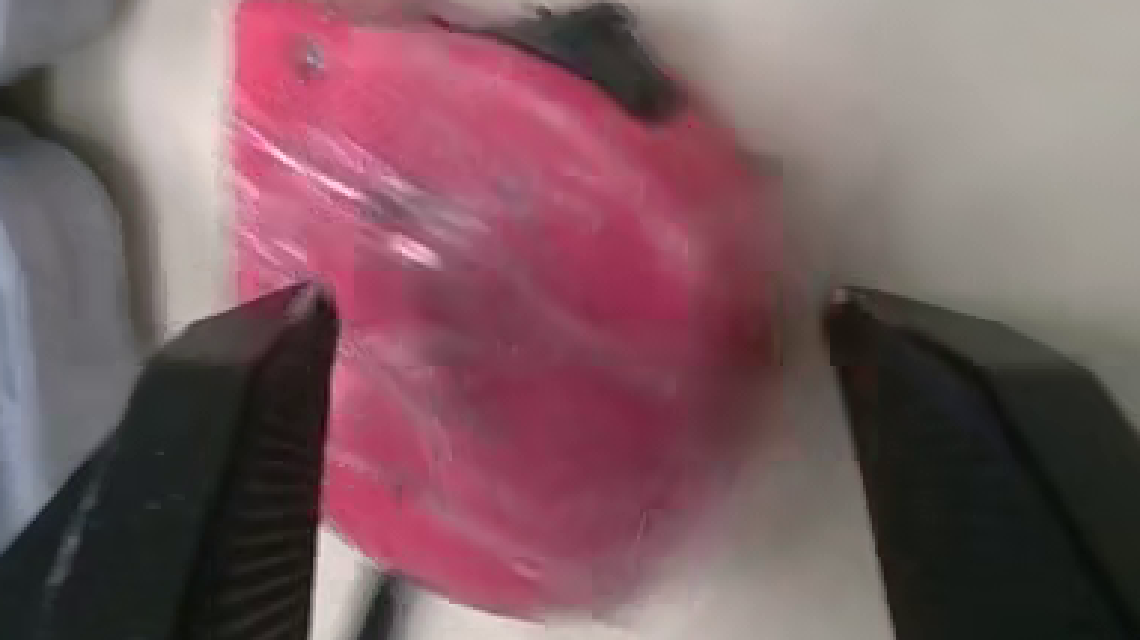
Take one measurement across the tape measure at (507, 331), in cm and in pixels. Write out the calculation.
Physical size: about 5.7 cm
Edges: (507, 19), (507, 614)
Size in the image = 614 - 19 = 595 px
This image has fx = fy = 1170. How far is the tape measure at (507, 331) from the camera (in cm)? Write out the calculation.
Depth = focal length * physical size / size in the image = 1170 * 5.7 / 595 = 11.2 cm
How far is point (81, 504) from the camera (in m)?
0.069
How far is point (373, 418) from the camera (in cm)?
11.8
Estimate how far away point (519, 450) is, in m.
0.106
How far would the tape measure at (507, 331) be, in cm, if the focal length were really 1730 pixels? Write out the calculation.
Depth = focal length * physical size / size in the image = 1730 * 5.7 / 595 = 16.6 cm
